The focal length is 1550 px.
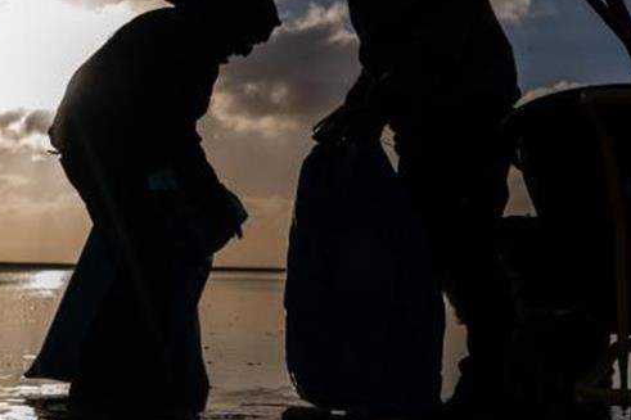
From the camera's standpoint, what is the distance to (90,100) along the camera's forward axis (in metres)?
6.84

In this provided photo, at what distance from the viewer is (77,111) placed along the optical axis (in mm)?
6860

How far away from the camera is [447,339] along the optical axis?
44.0ft

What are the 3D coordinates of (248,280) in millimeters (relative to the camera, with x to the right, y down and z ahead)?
(-2133, 2245, 49384)

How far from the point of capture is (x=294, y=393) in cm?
770

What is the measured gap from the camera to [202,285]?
7072 mm

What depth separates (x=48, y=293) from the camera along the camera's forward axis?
32.5 meters

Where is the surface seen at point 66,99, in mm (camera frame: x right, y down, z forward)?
(-1124, -497, 6921)

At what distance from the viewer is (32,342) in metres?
12.1

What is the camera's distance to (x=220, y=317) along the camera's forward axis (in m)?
16.6

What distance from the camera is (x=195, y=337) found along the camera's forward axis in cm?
697

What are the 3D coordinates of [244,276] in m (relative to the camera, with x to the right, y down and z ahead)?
(-2.93, 2.76, 64.13)

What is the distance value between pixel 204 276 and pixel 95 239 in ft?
1.73
